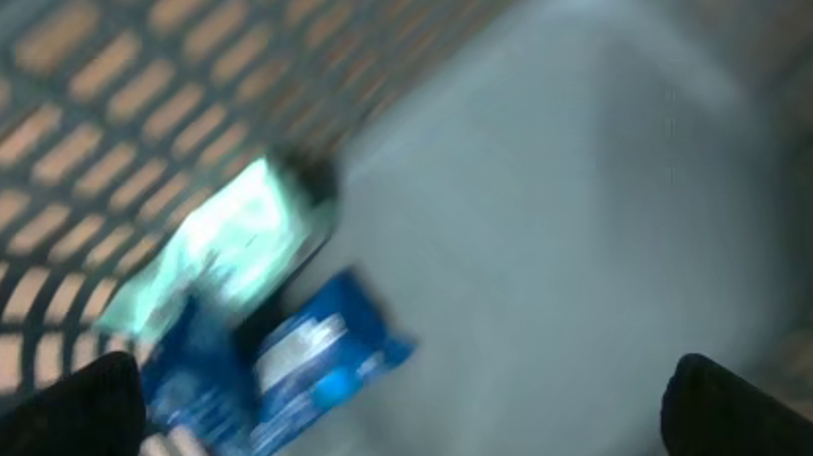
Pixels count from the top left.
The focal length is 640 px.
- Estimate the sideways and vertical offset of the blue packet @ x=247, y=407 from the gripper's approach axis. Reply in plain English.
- The sideways and vertical offset from the gripper's axis to the blue packet @ x=247, y=407 is 0.077 m to the left and 0.184 m down.
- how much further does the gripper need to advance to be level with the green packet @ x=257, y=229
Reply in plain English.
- About 0.209 m, forward only.
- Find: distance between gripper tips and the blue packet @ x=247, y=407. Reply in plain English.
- Distance is 0.260 m.
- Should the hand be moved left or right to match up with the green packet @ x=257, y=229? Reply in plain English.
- That's left.
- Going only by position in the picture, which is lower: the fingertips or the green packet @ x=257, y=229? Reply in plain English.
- In the picture, the fingertips appear lower than the green packet @ x=257, y=229.
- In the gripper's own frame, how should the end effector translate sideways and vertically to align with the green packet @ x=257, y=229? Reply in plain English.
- You'd move 0.072 m to the left and 0.103 m down.
